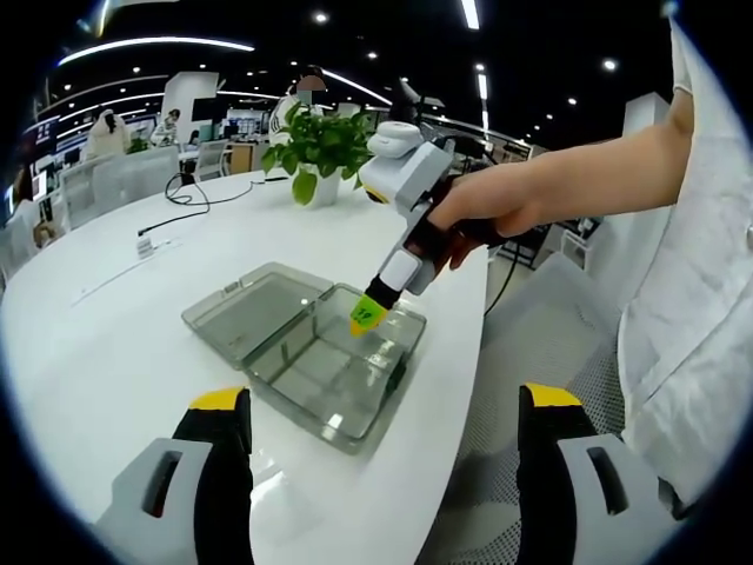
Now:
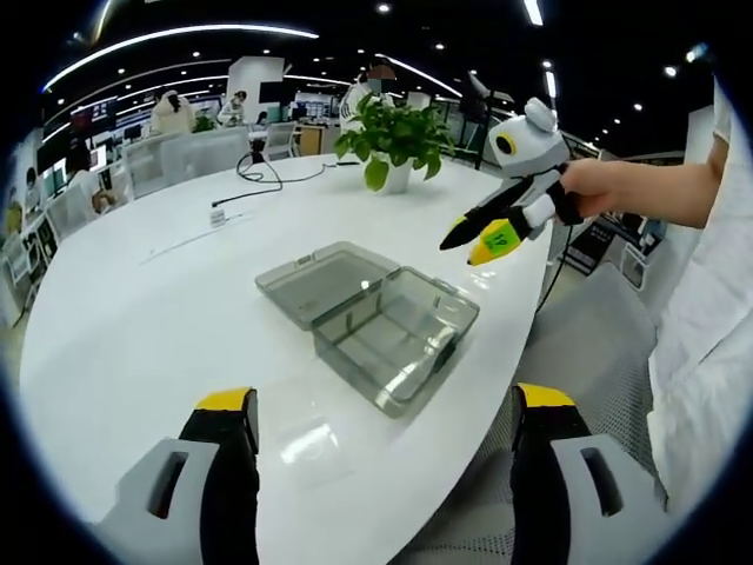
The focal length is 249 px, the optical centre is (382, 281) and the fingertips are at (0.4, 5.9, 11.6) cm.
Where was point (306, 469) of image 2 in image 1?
[270, 522]
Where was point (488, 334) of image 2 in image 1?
[438, 347]
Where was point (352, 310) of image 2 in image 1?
[286, 339]
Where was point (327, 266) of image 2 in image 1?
[256, 292]
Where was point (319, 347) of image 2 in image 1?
[256, 387]
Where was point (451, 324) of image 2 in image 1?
[396, 341]
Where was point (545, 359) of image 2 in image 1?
[501, 364]
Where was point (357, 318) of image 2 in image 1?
[293, 347]
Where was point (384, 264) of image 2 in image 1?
[316, 283]
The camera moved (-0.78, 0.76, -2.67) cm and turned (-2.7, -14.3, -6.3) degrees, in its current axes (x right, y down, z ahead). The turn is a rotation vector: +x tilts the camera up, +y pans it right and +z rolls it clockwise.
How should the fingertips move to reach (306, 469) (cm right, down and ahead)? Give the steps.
In image 1: (270, 522)
Lens distortion: too large to triangulate
Depth ~ 15.5 cm
Right of the camera ~ -6.2 cm
Down from the camera ~ 15.6 cm
From the fingertips = (right, down, depth) - fingertips = (-6.2, 15.6, 15.5) - (0.4, 5.9, 11.6) = (-6.6, 9.7, 3.9) cm
Is that point where the fingertips would close? no
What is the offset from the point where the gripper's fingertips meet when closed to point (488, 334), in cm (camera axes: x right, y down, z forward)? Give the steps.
In image 1: (438, 347)
Lens distortion: too large to triangulate
Depth ~ 31.3 cm
Right of the camera ~ 14.6 cm
Down from the camera ~ 7.3 cm
From the fingertips = (right, down, depth) - fingertips = (14.6, 7.3, 31.3) - (0.4, 5.9, 11.6) = (14.2, 1.4, 19.7) cm
Is that point where the fingertips would close? no
